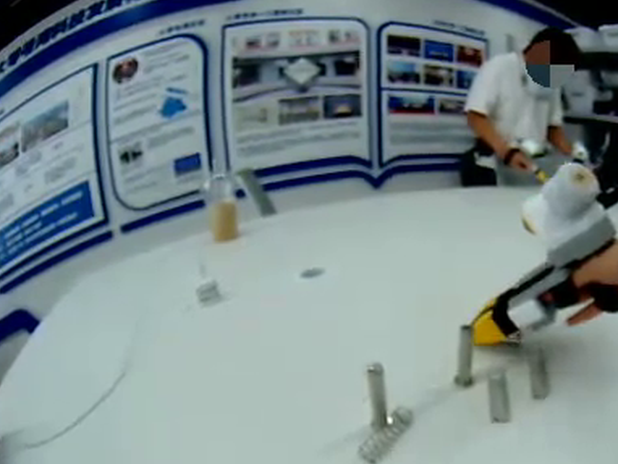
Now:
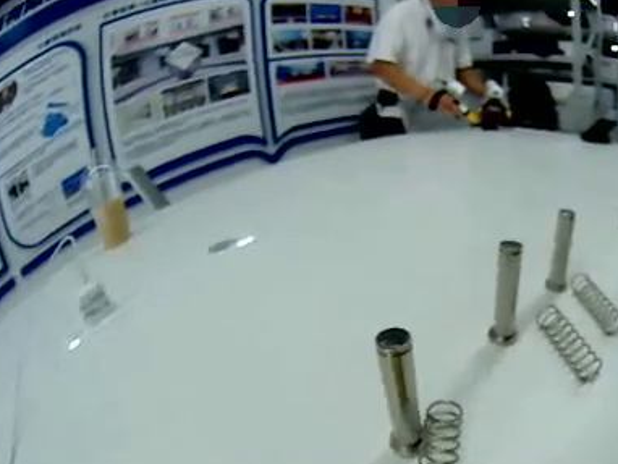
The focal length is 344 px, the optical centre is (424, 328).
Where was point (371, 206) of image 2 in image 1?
[429, 264]
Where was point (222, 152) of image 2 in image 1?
[329, 167]
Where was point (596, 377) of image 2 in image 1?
[506, 418]
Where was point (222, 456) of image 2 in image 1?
[282, 405]
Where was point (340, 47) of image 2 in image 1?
[450, 86]
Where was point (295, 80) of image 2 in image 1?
[405, 111]
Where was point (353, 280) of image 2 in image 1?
[391, 324]
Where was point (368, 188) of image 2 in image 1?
[434, 245]
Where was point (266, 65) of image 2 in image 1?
[378, 93]
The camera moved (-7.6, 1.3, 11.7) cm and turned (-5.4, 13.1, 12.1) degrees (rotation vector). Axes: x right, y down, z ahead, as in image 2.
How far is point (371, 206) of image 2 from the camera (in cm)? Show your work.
Same point in image 1: (429, 264)
Lens distortion: too large to triangulate
Depth by eye ≈ 41.0 cm
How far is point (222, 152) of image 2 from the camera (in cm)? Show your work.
Same point in image 1: (329, 167)
Lens distortion: too large to triangulate
Depth by eye ≈ 159.0 cm
